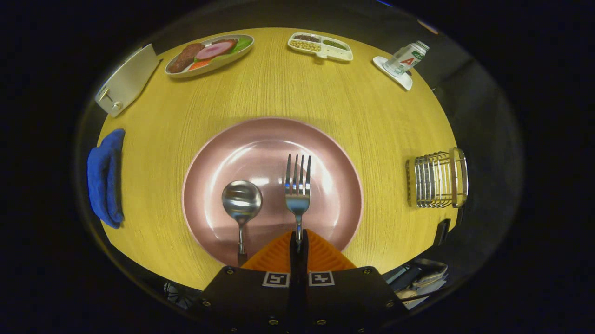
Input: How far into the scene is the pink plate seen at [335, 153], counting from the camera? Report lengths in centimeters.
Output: 17.2 centimeters
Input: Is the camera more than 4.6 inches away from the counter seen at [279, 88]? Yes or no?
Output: yes
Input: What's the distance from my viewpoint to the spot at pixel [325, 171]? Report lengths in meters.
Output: 0.183 meters
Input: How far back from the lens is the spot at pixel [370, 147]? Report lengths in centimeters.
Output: 22.2 centimeters
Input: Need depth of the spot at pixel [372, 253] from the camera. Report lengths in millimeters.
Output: 195 millimeters
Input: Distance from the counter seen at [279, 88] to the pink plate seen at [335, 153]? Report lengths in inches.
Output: 5.9 inches
